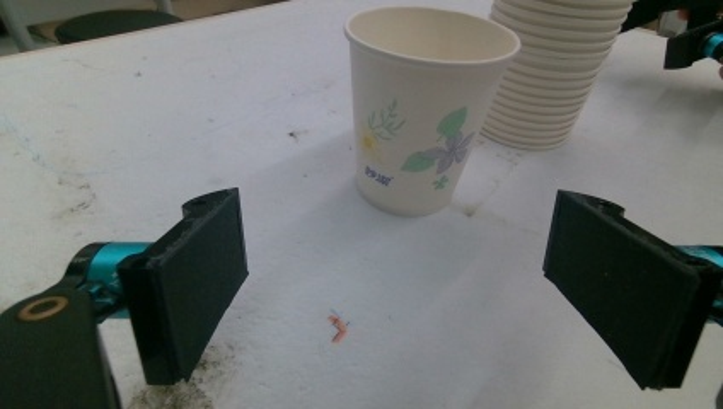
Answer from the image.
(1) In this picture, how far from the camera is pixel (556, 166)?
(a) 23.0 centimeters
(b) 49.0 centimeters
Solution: (a)
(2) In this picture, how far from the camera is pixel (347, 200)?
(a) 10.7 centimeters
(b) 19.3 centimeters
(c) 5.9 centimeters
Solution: (b)
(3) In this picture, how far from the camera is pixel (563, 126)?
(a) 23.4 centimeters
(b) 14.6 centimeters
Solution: (a)
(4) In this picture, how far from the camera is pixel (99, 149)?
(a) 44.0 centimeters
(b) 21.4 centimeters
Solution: (b)
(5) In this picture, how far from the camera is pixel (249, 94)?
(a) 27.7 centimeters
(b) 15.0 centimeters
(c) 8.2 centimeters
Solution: (a)
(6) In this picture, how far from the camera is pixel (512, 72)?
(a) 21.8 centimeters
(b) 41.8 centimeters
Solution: (a)
